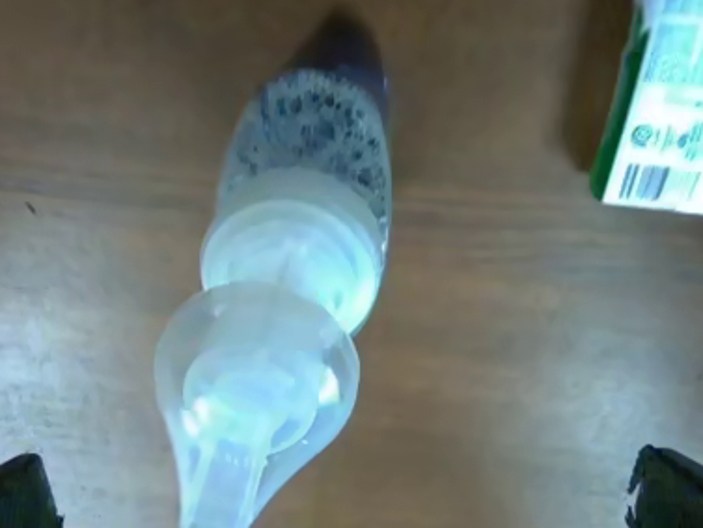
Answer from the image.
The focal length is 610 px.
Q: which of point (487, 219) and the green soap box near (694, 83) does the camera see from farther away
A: Point (487, 219).
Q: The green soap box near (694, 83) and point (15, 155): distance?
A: 26.8 centimeters.
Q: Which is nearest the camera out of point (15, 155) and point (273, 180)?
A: Point (273, 180).
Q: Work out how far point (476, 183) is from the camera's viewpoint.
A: 25.5 centimeters.
